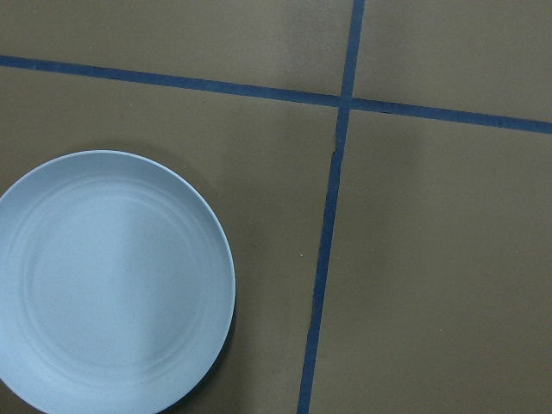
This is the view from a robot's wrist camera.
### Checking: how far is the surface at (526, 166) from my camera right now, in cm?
35.1

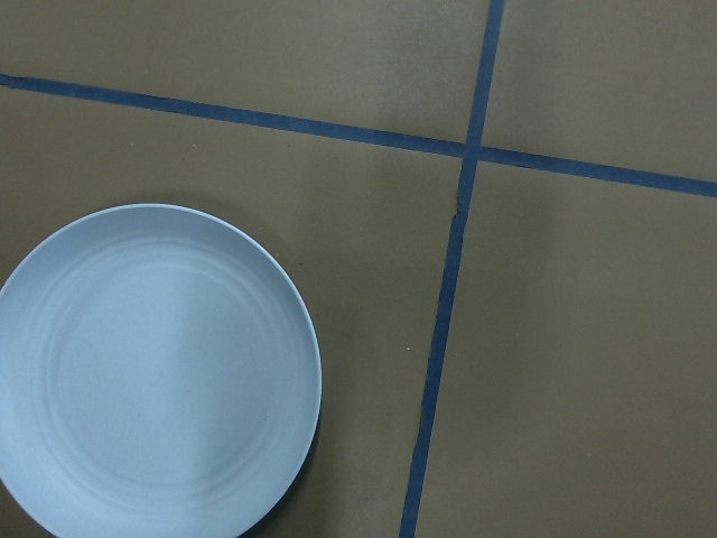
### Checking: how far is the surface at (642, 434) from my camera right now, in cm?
34.3

